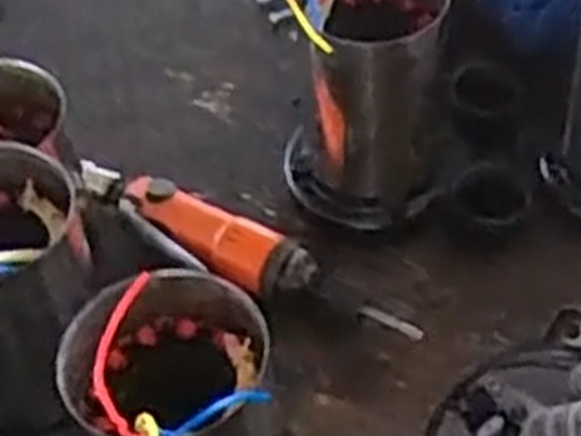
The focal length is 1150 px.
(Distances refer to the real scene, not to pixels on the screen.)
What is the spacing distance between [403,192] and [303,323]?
110 millimetres

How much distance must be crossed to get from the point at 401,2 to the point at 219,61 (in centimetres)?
22.0

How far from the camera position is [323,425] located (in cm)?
69.0

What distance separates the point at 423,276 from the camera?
75.0 centimetres

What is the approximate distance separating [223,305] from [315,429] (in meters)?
0.161

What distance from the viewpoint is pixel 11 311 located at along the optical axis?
59.7 cm

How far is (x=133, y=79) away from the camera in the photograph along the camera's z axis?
88.2cm

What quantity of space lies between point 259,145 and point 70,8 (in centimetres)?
20.2

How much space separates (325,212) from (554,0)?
0.214 m

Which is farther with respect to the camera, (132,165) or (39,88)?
(132,165)

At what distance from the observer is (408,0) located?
714mm

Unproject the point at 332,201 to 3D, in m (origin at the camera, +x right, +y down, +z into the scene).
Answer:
(0.028, -0.011, 0.762)

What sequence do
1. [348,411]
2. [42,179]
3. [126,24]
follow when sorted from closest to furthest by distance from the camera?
[42,179]
[348,411]
[126,24]

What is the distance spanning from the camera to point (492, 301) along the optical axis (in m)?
0.744

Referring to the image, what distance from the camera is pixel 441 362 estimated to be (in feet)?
2.347

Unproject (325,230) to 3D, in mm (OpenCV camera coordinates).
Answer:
(23, 8, 766)

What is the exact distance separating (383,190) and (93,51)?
0.911ft

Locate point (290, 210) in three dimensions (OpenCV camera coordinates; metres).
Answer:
(0.000, -0.005, 0.784)

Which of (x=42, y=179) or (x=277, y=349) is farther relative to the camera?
(x=277, y=349)

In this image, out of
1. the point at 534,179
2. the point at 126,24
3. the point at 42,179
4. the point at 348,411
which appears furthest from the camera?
the point at 126,24

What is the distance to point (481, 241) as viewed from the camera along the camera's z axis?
74.0 cm

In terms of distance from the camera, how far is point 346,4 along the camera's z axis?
714 mm

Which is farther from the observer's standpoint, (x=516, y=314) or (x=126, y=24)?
(x=126, y=24)
